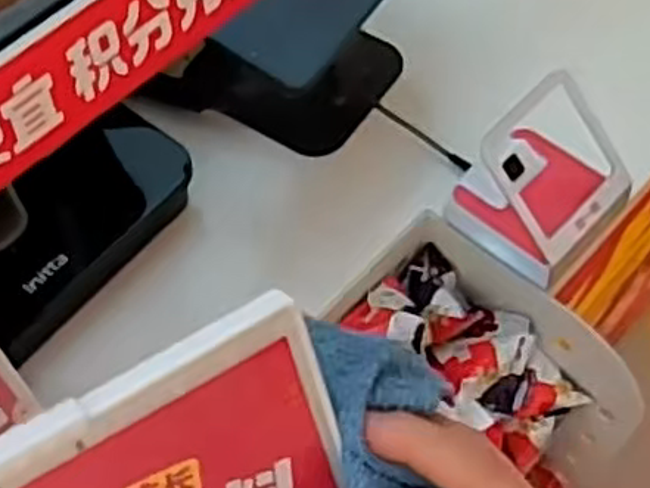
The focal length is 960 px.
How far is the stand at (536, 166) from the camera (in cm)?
65.5
